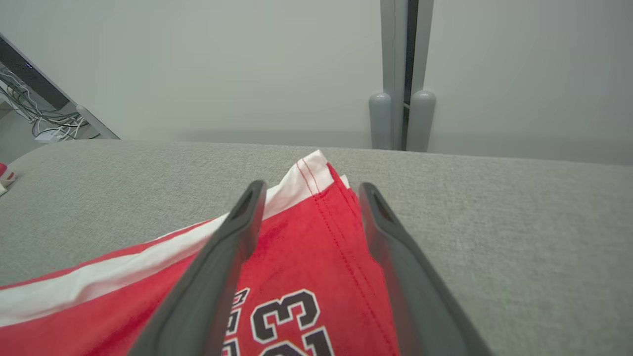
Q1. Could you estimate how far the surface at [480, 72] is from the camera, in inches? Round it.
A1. It's about 13 inches away.

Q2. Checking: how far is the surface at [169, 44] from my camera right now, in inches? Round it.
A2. Around 17 inches.

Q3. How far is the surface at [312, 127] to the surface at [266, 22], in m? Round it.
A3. approx 0.20 meters

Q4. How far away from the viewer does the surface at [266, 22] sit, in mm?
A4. It's 358 millimeters away.

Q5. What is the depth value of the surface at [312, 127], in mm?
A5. About 501 millimeters.

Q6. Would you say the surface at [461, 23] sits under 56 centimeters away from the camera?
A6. Yes

